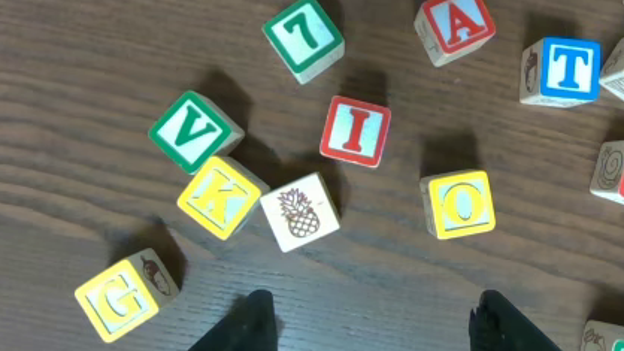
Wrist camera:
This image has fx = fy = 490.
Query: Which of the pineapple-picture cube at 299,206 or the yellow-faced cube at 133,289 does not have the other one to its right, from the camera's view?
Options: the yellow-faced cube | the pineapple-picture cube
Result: the pineapple-picture cube
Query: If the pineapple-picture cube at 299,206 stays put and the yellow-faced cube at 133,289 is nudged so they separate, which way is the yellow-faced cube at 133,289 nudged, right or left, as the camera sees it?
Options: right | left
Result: left
